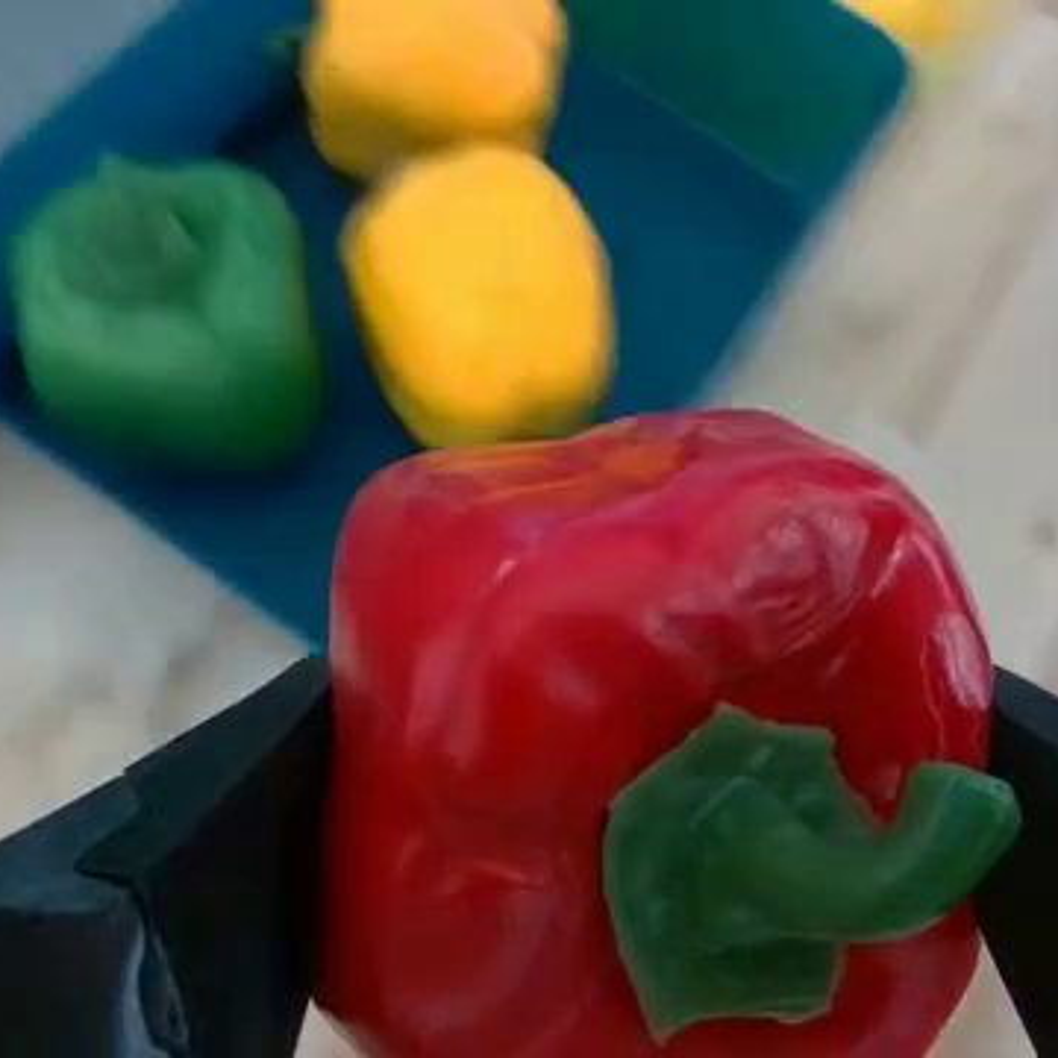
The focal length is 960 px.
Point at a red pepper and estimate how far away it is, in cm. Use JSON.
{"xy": [671, 821], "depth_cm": 7.9}
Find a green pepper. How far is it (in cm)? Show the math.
Location: (154, 265)
Endpoints: (19, 314), (310, 314)
Span in pixels = 310 − 19 = 291 px
Physical span ≈ 6.7 cm
Depth = focal length × physical span ÷ span in pixels = 960 × 6.7 ÷ 291 = 22.1 cm
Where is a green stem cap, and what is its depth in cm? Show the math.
Location: (762, 877)
Endpoints: (693, 736), (856, 941)
Span in pixels = √((856 − 693)² + (941 − 736)²) = 262 px
Physical span ≈ 2.2 cm
Depth = focal length × physical span ÷ span in pixels = 960 × 2.2 ÷ 262 = 8.1 cm
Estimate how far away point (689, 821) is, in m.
0.079
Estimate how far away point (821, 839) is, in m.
0.081
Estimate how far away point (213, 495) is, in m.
0.289
